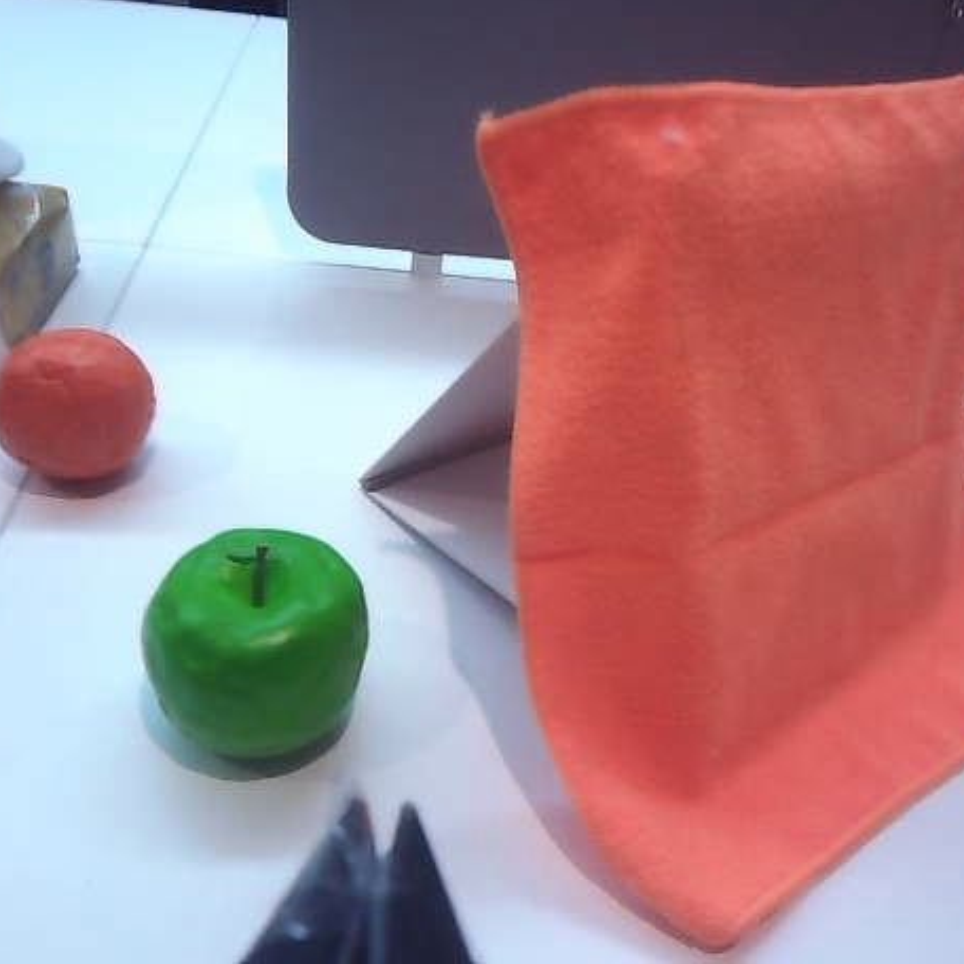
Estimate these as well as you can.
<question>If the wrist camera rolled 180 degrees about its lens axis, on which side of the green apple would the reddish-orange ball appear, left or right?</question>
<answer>right</answer>
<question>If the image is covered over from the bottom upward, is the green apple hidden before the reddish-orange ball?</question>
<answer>yes</answer>
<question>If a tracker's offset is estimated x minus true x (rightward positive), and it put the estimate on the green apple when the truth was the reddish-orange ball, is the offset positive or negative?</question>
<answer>positive</answer>
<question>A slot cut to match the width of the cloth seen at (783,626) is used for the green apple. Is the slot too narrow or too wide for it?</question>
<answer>too wide</answer>
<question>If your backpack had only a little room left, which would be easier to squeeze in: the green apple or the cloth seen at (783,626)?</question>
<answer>the green apple</answer>
